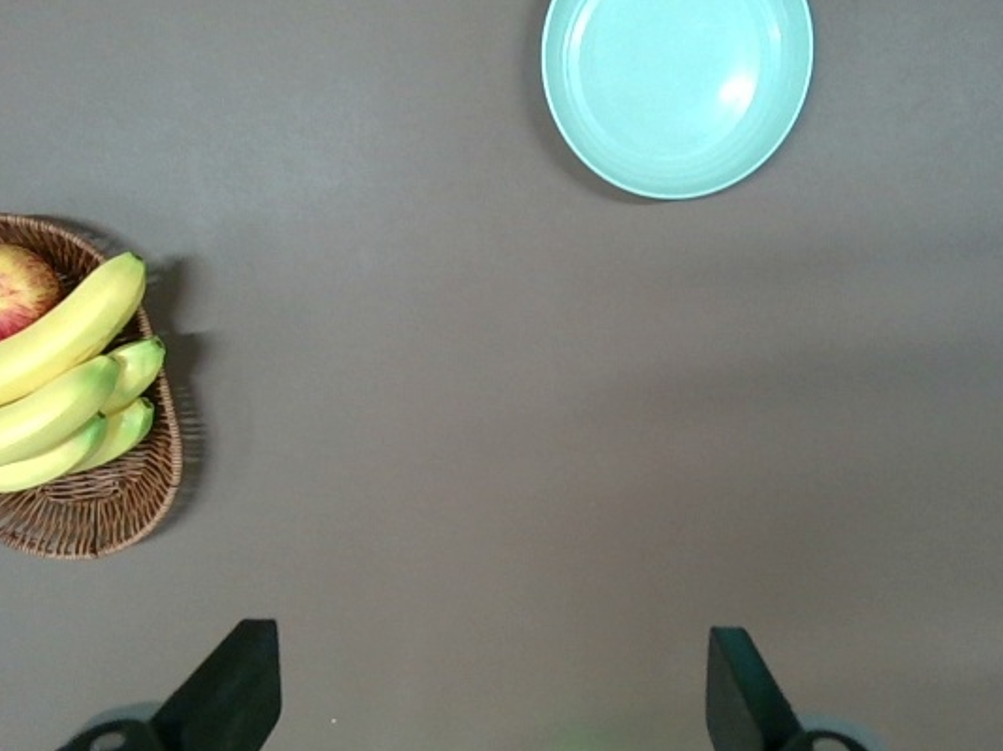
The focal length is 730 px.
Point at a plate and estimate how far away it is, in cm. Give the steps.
Pixel: (678, 34)
Edges: (542, 65), (811, 65)
Size in pixels = 811 - 542 = 269 px
True size: about 19.8 cm
Distance = focal length * true size / size in pixels = 730 * 19.8 / 269 = 53.7 cm
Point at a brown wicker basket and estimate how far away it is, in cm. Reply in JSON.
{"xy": [89, 514], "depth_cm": 60.9}
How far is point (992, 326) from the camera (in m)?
0.609
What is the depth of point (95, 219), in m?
0.563
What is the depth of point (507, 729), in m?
0.693
